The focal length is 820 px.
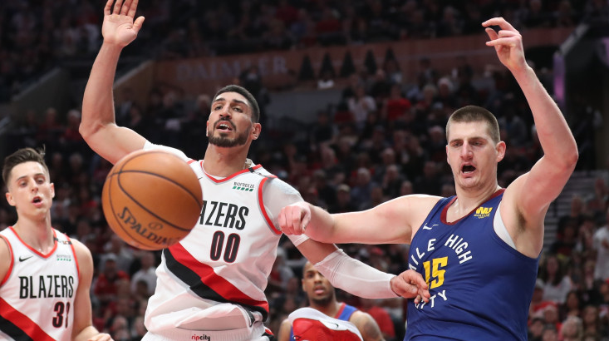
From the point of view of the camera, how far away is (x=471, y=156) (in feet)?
14.2

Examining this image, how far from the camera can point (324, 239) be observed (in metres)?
4.98

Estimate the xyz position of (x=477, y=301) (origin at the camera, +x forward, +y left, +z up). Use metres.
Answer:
(4.08, -0.86, -0.65)

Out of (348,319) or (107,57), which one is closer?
(107,57)

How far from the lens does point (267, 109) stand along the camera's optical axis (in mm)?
19231

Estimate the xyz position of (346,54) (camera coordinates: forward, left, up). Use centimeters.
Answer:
(1903, -96, 268)

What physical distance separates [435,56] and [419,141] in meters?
4.48

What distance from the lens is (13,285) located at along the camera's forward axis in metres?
5.42

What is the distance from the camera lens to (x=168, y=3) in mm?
23220

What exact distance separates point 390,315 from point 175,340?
6208mm

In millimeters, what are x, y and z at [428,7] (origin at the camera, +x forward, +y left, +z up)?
(18972, -2854, 3763)

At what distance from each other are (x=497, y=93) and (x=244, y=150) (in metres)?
10.7

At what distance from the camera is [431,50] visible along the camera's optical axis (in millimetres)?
18547

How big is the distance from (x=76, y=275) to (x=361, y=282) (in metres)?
2.06

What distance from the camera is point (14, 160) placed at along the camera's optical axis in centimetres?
578

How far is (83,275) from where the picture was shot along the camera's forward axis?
5781mm

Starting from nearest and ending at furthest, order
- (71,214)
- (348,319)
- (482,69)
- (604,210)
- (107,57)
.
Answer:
1. (107,57)
2. (348,319)
3. (604,210)
4. (71,214)
5. (482,69)

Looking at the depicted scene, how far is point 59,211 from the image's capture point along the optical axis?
15.6 metres

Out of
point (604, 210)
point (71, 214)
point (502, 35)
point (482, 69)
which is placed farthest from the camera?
point (482, 69)

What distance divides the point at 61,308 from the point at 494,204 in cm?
301

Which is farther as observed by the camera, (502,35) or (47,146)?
(47,146)

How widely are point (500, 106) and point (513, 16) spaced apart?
372 centimetres

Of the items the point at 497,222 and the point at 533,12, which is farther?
the point at 533,12
